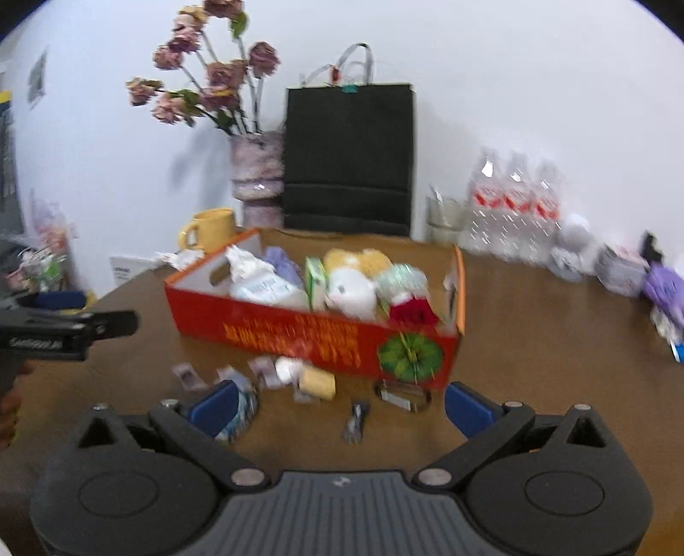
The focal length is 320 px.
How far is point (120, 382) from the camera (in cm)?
29.4
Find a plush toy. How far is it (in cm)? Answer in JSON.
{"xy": [350, 290], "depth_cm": 38.1}
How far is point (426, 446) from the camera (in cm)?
24.1
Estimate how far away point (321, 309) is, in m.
0.415
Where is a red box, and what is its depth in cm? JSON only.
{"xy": [336, 342], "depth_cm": 29.4}
